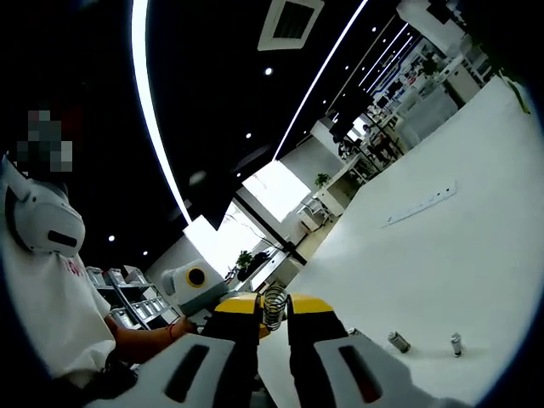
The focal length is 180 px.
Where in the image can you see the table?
(442, 255)

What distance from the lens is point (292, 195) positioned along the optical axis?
17.834ft

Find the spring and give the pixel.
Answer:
(274, 305)

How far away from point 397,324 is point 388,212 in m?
0.441

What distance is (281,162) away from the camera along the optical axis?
554.1 centimetres

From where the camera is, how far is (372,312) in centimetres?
27.3

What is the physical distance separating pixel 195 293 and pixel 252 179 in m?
5.324

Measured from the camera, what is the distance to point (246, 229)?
15.611ft

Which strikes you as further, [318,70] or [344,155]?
[344,155]

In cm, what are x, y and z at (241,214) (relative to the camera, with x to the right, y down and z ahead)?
(-90.3, 9.4, 484.3)

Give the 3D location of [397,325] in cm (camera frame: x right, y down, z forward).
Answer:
(19.9, 18.6, 19.5)

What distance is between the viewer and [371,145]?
398.7cm

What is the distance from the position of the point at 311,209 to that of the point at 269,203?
1263mm

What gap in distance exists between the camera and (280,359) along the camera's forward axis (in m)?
0.346

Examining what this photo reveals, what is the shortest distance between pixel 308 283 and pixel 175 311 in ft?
10.825

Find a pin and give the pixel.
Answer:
[456, 342]

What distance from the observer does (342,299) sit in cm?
39.6

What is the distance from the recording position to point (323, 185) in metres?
4.476

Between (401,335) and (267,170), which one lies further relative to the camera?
(267,170)

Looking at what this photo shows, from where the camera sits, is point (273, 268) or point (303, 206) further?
point (303, 206)
